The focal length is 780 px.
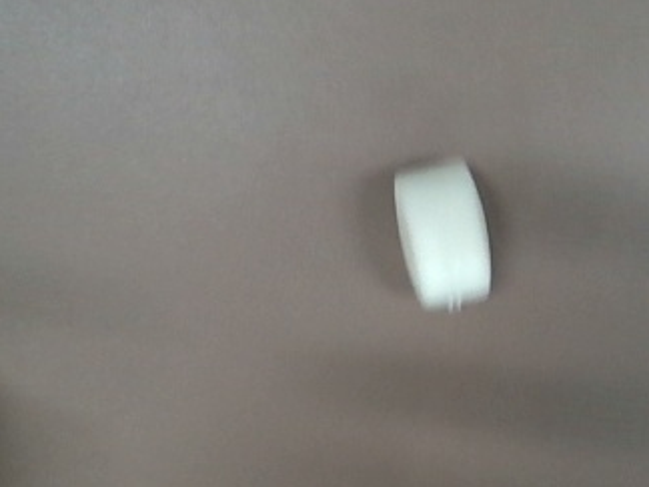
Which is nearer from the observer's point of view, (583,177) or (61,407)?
(583,177)

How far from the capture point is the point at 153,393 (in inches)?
15.49

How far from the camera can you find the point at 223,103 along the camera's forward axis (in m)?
0.372

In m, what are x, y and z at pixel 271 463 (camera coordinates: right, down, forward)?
(-0.027, 0.114, 0.396)

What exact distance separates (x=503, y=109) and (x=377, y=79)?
6.1 cm

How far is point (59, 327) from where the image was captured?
39.1cm

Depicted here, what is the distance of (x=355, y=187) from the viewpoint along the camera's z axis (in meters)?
0.375

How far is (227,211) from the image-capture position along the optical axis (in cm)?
37.9

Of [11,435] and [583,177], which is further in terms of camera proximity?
[11,435]

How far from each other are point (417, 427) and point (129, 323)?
6.08 inches

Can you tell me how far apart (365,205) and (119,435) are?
173 mm

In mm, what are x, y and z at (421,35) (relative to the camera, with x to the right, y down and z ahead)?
(45, -95, 364)

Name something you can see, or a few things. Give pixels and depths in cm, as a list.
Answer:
- bun (441, 235): 34.2 cm

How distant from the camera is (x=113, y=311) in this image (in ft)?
1.274

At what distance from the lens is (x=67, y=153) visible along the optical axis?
0.378 metres

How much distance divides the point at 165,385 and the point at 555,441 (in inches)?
7.95

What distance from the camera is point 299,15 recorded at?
0.365 m
